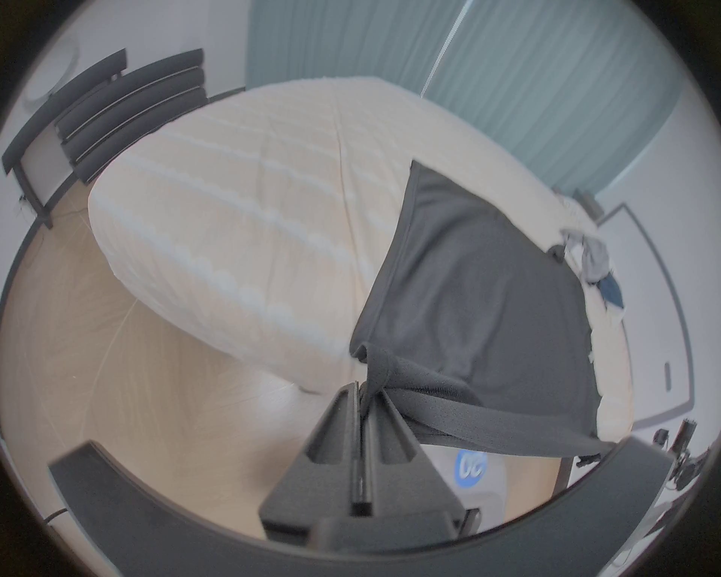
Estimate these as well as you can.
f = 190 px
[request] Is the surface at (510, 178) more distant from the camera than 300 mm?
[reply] yes
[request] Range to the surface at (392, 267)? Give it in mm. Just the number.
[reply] 191
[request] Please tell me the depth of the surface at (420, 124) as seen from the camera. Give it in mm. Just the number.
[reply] 464
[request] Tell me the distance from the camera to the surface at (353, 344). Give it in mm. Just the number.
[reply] 156
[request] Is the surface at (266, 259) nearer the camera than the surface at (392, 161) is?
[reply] yes
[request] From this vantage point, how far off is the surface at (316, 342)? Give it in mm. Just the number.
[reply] 152
